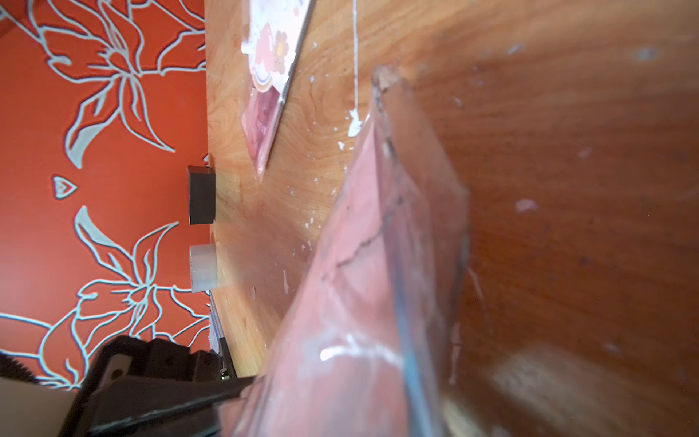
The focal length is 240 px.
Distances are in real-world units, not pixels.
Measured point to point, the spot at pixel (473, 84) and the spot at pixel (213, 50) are 52 centimetres apart.
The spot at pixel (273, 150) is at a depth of 22 centimetres.
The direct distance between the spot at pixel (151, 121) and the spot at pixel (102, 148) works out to 10 centimetres.
